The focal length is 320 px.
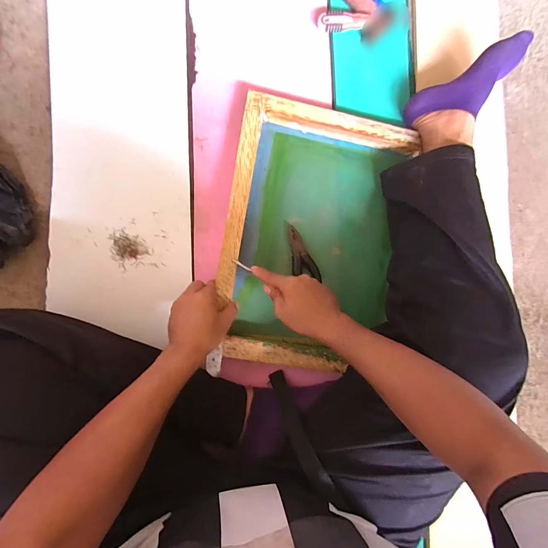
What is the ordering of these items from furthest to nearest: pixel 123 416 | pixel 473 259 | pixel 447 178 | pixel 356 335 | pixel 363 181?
pixel 363 181 → pixel 447 178 → pixel 473 259 → pixel 356 335 → pixel 123 416

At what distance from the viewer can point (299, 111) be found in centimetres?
57.1

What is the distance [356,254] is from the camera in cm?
60.9

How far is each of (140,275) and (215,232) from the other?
0.15 meters

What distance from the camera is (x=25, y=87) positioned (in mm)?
550

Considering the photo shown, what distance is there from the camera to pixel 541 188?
26.88 inches

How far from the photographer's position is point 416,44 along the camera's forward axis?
64.6cm

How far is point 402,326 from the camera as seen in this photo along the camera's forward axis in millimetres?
479

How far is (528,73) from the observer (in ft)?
2.27

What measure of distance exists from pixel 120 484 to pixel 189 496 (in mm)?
133

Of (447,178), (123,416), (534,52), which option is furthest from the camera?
(534,52)

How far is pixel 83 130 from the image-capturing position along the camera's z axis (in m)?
0.55

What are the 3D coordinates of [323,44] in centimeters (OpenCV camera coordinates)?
(9.8, -45.1, 62.3)

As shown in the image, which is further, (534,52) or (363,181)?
(534,52)

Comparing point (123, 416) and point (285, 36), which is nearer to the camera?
point (123, 416)

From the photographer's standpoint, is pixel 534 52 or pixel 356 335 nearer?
pixel 356 335

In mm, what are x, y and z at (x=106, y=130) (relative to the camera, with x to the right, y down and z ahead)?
(-295, -252, 559)

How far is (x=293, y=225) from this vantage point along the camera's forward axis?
59.5 cm

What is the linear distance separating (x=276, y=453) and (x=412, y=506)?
0.19 m

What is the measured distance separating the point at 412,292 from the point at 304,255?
19.4 centimetres

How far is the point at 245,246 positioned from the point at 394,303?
0.909 ft

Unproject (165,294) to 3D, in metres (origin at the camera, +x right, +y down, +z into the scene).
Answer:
(-0.191, 0.036, 0.559)

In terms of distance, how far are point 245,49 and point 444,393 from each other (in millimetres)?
657
